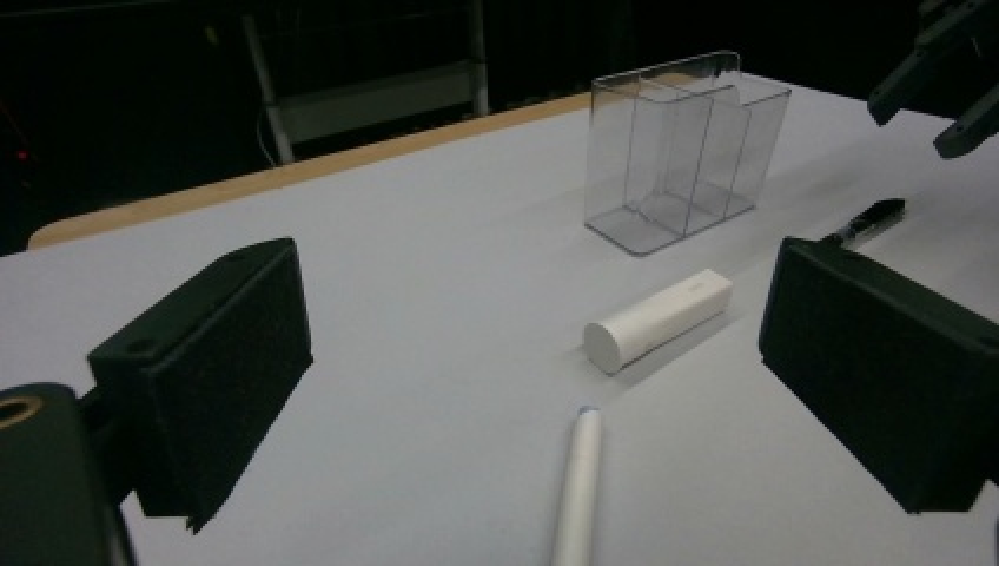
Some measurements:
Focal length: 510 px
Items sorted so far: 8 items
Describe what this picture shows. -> A robot gripper with dark fingers reaches over a white-topped table holding a clear plastic organizer, a short white block with a rounded end, a white pen-like stick and a black pen.
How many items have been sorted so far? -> 8 items
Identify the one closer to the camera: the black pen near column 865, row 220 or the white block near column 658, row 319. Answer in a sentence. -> The white block sits closer.
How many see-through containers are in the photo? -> One
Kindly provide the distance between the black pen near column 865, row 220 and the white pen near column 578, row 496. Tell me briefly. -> ~29.9 centimetres
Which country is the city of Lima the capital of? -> Lima is the capital of Peru.
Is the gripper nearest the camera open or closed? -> Open
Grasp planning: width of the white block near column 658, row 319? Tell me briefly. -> About 2.5 centimetres.
